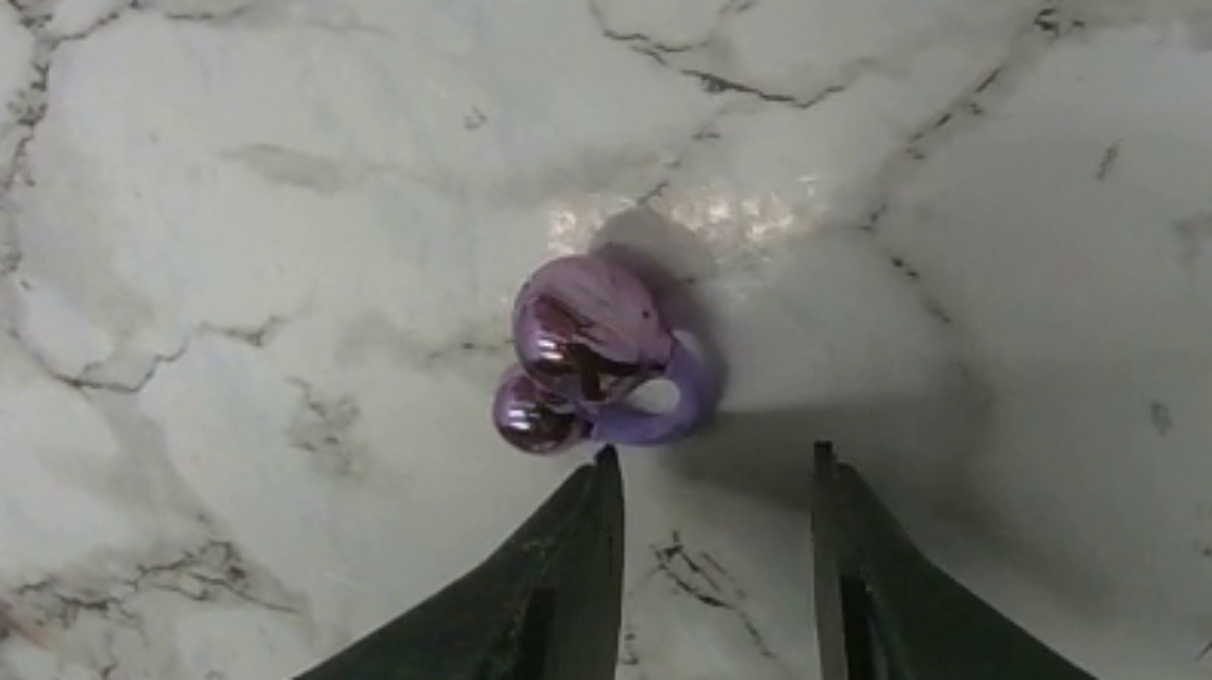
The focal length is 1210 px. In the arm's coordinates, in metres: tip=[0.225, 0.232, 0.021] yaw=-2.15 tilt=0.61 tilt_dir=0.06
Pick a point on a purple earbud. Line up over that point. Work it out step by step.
Purple earbud: pixel (592, 332)
Going straight down, the gripper lands at: (743, 471)
Error right in the picture ≈ -0.013 m
Error up in the picture ≈ 0.023 m
Picture right, in the arm's axes = (cos(yaw), sin(yaw)) = (cos(-2.15), sin(-2.15)) = (-0.547, -0.837)
Picture up, in the arm's axes = (-sin(yaw), cos(yaw)) = (0.837, -0.547)
Move = error right * picture right + error up * picture up = -0.013 * (-0.547, -0.837) + 0.023 * (0.837, -0.547) = (0.026, -0.002) m
Goal = tip + move = (0.225, 0.232) + (0.026, -0.002) = (0.251, 0.230) m
Length of the move = sqrt(0.026^2 + (-0.002)^2) = 0.026 m
Lined up before the move (within 0.02 m)? 0.026 >= 0.02, so no
